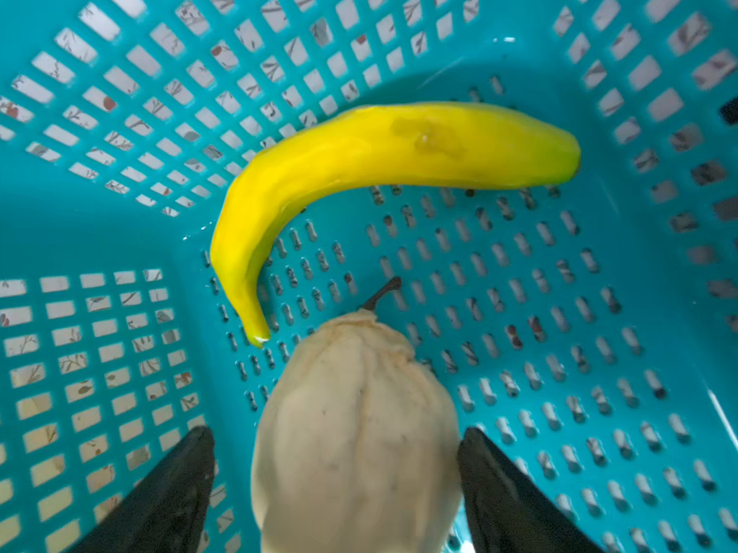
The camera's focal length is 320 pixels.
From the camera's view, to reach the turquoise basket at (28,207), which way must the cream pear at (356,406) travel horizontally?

left

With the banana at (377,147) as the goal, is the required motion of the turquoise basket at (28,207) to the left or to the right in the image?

right

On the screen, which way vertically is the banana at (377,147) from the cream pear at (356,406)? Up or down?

up

